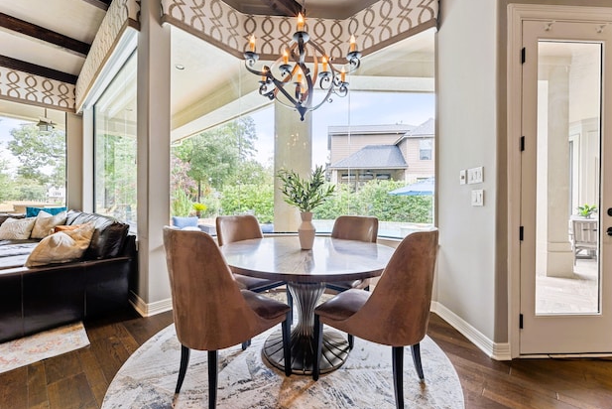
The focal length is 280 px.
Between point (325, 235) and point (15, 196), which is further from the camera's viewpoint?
point (15, 196)

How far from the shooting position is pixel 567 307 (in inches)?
80.8

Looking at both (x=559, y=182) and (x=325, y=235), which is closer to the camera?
(x=559, y=182)

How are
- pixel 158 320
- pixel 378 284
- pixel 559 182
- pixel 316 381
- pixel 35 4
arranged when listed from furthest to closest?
pixel 35 4 → pixel 158 320 → pixel 559 182 → pixel 316 381 → pixel 378 284

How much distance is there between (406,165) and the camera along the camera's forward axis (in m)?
3.23

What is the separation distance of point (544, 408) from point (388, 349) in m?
0.87

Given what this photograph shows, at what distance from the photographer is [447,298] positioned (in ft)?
8.70

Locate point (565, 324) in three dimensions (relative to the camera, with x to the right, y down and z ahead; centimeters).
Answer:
(183, 85, 203)

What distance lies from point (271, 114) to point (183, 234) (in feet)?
9.01

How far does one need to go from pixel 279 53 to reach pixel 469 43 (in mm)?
2099

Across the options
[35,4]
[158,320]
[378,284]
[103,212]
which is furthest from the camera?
[103,212]

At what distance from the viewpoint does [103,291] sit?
2.58 m

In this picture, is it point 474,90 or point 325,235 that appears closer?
point 474,90

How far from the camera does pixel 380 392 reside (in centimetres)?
162

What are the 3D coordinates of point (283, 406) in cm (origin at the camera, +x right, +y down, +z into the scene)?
(-12, 107, 149)

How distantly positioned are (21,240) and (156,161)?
309 centimetres

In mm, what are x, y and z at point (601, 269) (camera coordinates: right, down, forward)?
(2102, 464, 2052)

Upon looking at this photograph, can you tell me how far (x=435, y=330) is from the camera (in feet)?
7.93

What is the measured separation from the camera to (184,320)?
1.41 meters

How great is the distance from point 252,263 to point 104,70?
3.77 metres

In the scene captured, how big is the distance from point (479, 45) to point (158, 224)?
3.16 meters

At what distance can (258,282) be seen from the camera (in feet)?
7.18

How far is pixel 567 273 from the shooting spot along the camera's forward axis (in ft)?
6.87
